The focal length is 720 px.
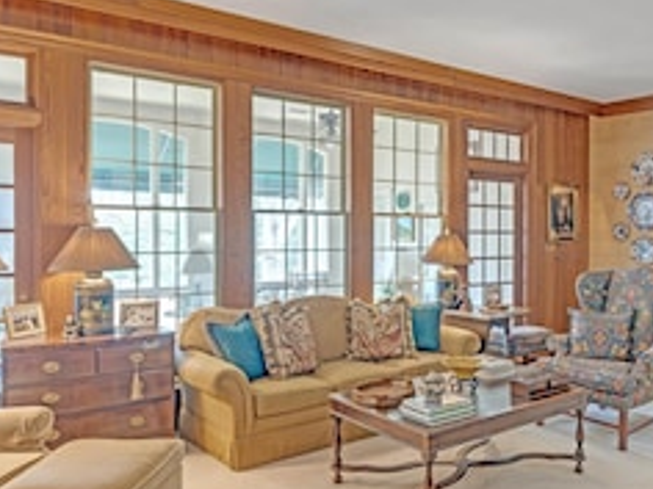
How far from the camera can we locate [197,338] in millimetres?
4784

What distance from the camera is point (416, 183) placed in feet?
21.1

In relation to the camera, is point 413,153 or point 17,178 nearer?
point 17,178

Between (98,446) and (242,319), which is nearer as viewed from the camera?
(98,446)

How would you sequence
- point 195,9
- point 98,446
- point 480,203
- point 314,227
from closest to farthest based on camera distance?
point 98,446 < point 195,9 < point 314,227 < point 480,203

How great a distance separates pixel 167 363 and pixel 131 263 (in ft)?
2.12

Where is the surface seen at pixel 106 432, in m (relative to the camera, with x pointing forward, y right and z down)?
(4.40, -1.19, 1.06)

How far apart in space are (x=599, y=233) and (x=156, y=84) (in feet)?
15.9

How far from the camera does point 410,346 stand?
5084 millimetres

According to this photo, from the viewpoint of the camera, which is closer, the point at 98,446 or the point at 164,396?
the point at 98,446

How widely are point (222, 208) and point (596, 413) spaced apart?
308 centimetres

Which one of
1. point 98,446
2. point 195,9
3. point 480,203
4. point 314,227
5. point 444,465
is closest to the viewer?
point 98,446

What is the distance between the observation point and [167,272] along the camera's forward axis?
5.24 metres

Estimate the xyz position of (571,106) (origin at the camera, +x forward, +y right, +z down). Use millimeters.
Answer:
(7163, 2600, -1457)

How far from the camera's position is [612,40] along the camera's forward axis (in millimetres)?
4926

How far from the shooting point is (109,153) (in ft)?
16.3

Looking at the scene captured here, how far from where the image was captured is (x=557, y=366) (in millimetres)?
4673

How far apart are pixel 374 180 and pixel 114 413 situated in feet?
9.07

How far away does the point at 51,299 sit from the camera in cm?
472

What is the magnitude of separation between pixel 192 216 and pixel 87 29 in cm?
137

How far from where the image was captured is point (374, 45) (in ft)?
18.1

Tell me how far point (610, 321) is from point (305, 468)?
2335 mm

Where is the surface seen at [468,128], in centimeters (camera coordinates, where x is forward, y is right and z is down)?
(667, 140, -111)
